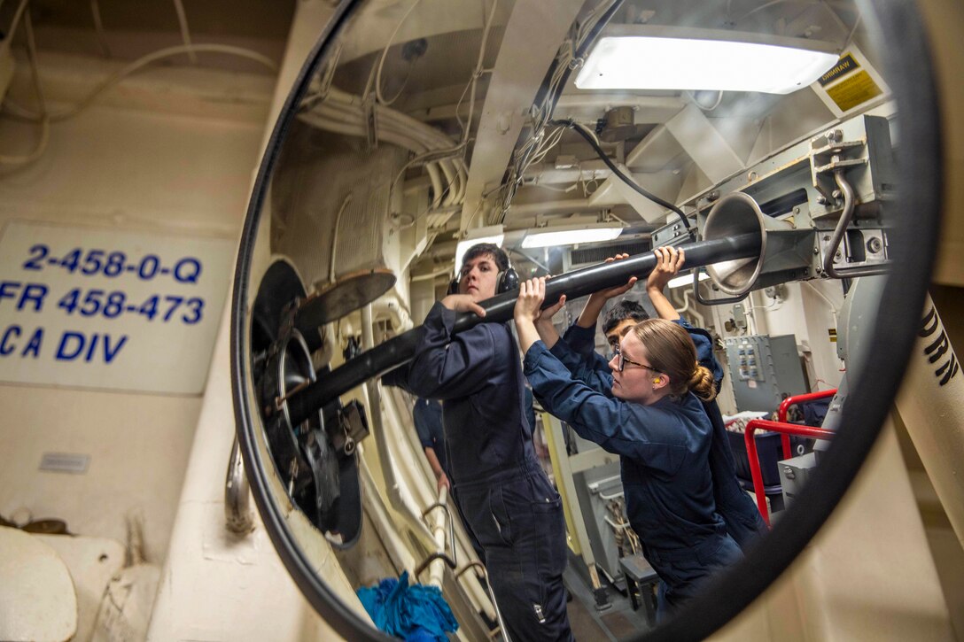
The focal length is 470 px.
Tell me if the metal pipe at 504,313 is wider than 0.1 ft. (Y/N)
Y
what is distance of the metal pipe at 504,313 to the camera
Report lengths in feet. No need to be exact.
6 ft
